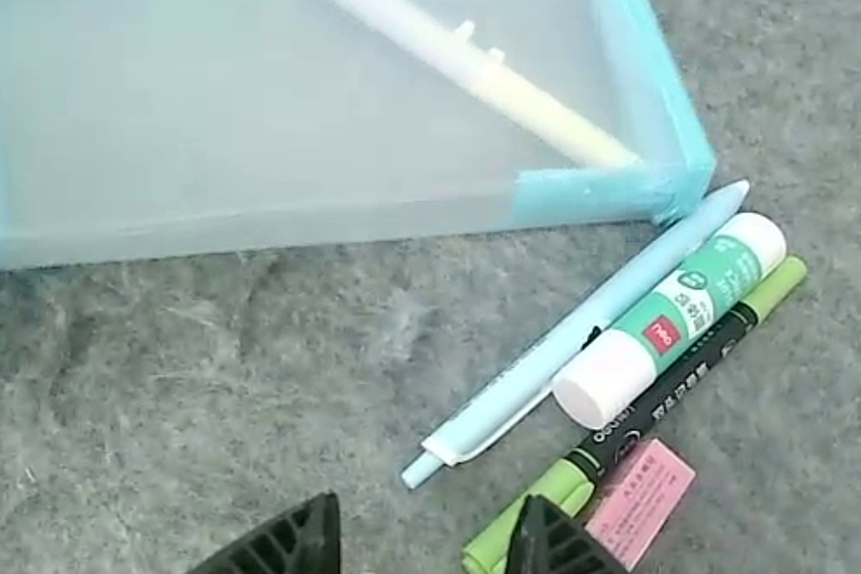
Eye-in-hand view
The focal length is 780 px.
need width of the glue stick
0.018 metres.
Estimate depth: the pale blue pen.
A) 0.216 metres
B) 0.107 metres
A
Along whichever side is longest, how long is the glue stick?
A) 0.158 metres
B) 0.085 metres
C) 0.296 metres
B
